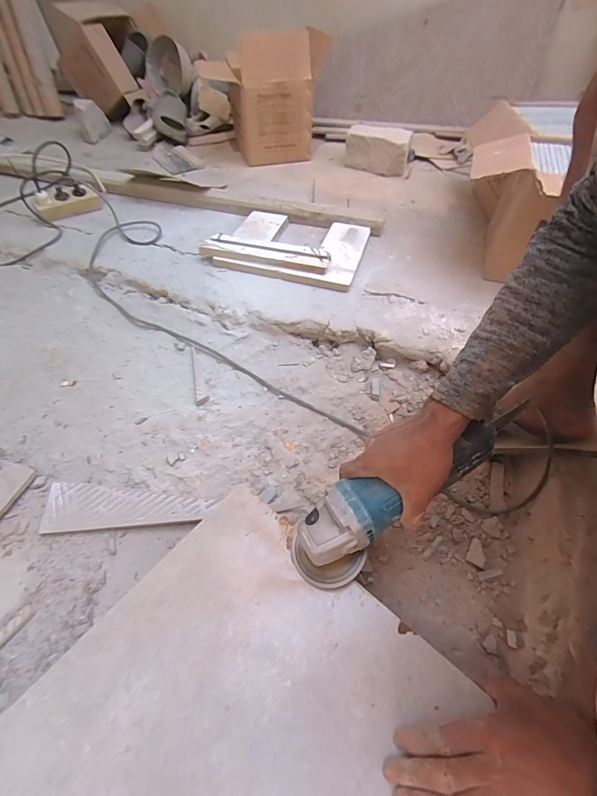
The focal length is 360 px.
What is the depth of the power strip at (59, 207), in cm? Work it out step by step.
Edges: (34, 209), (96, 192)
Actual span ~ 17.4 cm
Apparent span = sqrt((96 - 34)**2 + (209 - 192)**2) = 64 px
Depth = focal length * actual span / apparent span = 360 * 17.4 / 64 = 97.9 cm
